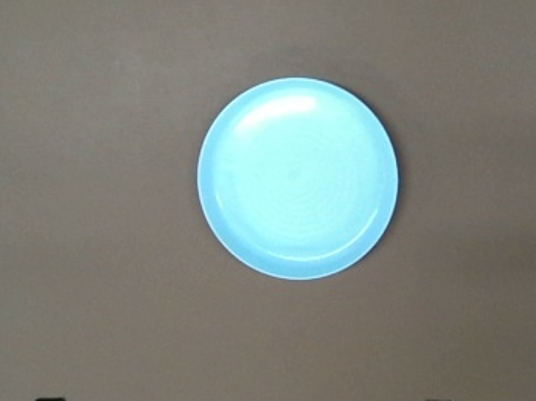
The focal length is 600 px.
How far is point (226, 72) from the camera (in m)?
0.57
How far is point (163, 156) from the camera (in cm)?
59.2
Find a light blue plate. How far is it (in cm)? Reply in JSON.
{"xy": [297, 160], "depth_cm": 56.0}
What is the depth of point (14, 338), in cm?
65.6
